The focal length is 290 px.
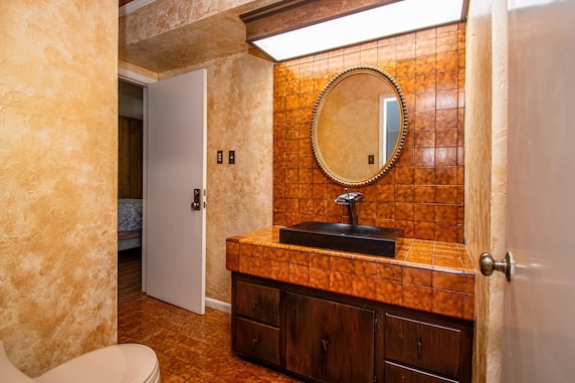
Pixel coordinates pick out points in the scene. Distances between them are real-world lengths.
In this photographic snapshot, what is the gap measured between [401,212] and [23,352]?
204 cm

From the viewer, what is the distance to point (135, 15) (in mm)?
2281

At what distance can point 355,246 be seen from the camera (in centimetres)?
157

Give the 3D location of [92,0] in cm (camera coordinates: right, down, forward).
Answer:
(-97, -95, 138)

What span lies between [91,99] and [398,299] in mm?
1799

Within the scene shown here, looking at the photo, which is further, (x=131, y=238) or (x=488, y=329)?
(x=131, y=238)

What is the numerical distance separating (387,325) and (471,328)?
1.19 ft

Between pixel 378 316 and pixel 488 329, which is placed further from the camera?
pixel 378 316

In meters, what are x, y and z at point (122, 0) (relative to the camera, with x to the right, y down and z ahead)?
(-1.31, -1.51, 2.20)

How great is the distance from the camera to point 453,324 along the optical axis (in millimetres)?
1361

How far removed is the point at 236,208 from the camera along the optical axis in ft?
8.45

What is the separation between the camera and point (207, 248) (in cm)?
276

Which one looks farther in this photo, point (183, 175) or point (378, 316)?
point (183, 175)

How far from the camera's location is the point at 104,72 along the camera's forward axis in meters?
1.43

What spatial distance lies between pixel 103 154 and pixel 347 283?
143 centimetres

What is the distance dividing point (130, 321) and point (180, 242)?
763 mm

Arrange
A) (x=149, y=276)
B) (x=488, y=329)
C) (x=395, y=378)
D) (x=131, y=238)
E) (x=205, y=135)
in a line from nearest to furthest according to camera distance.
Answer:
(x=488, y=329)
(x=395, y=378)
(x=205, y=135)
(x=149, y=276)
(x=131, y=238)

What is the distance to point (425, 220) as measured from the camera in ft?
6.01

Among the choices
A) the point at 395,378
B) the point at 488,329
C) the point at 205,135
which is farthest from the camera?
the point at 205,135

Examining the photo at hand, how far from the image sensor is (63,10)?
1265 mm

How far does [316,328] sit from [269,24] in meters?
1.86

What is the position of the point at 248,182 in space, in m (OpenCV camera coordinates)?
(-0.34, -0.08, 2.49)

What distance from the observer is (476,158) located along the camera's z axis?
126 centimetres
